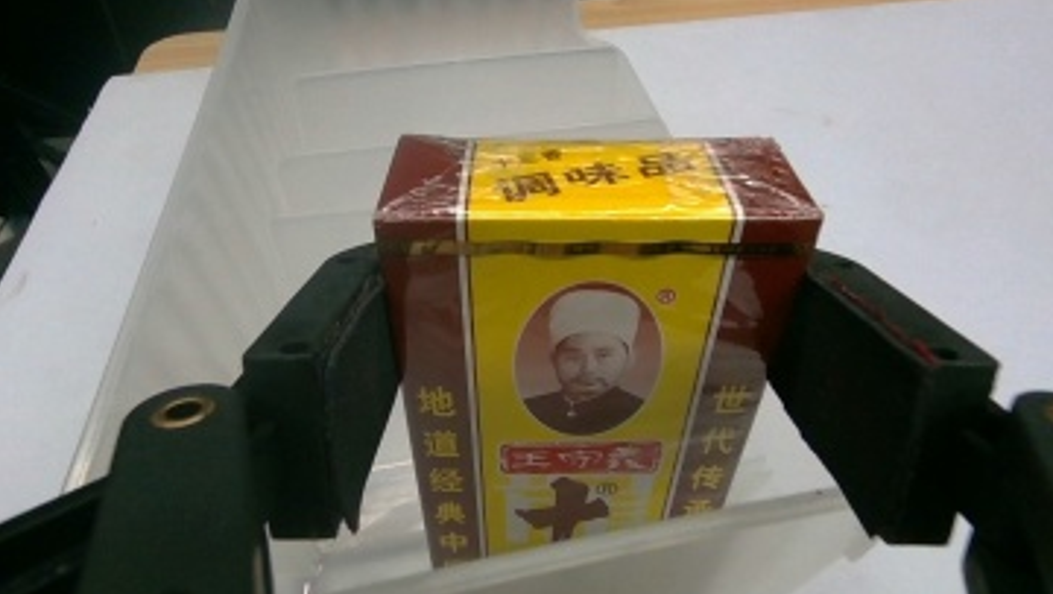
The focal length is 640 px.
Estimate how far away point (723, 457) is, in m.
0.10
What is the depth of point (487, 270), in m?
0.08
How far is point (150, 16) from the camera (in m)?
1.19
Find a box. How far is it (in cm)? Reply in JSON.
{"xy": [595, 258], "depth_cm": 8.0}
